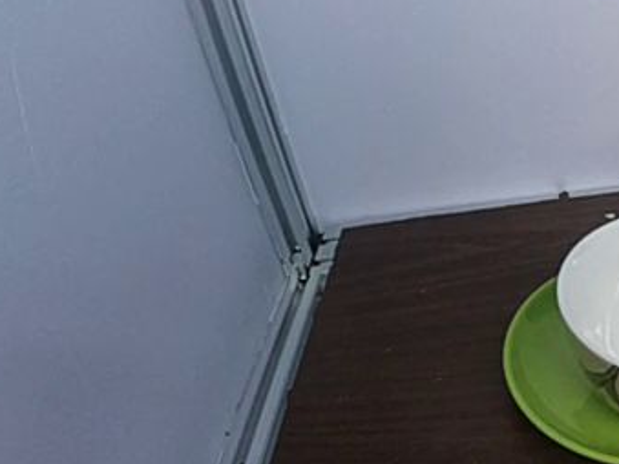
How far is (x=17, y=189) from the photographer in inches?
10.17

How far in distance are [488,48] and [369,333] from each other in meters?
0.222

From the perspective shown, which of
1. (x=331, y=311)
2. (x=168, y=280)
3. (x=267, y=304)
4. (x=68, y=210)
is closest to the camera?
(x=68, y=210)

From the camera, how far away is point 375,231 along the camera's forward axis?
46.9 centimetres

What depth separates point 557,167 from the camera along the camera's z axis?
45.3 centimetres

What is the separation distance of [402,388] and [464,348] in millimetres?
43

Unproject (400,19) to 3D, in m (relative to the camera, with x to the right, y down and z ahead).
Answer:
(0.063, -0.155, 0.425)

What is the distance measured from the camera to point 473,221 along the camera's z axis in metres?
0.438

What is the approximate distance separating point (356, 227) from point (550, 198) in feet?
0.517

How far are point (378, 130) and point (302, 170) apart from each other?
0.074 meters

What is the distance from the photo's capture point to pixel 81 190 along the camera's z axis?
30.1cm

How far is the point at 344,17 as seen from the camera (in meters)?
0.435

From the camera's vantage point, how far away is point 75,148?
301 millimetres

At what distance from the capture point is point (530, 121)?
0.440m

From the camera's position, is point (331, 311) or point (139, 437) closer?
point (139, 437)

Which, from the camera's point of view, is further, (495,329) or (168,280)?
(168,280)

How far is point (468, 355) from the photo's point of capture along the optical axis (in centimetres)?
32.5

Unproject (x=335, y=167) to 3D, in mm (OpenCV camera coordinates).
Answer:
(21, -53, 501)

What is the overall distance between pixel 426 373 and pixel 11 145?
9.46 inches

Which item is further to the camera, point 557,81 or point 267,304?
point 267,304

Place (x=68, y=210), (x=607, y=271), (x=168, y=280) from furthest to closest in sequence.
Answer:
(x=168, y=280) → (x=68, y=210) → (x=607, y=271)

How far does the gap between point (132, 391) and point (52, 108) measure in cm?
14.9

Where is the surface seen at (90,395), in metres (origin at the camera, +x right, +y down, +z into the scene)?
(-0.108, 0.077, 0.280)
